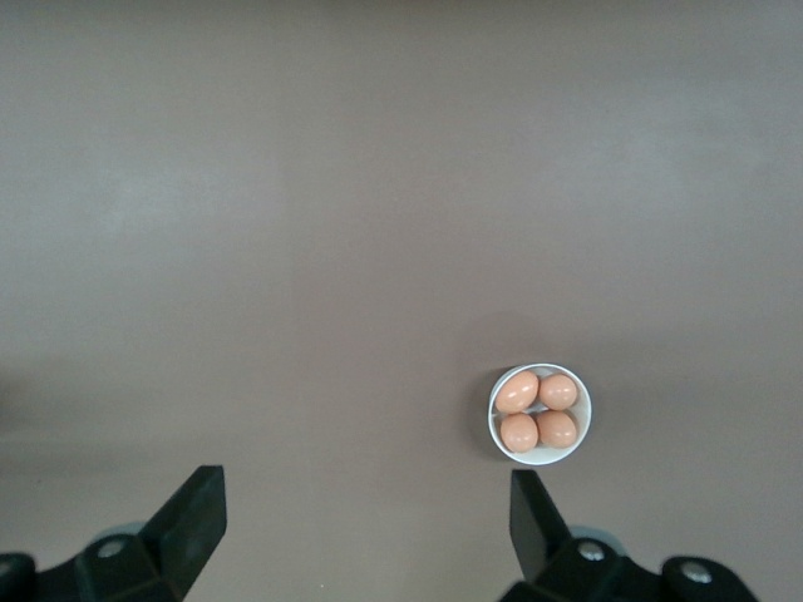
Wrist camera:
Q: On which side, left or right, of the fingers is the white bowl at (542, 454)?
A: Right.
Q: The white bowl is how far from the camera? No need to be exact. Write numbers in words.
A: Fifty-six centimetres.
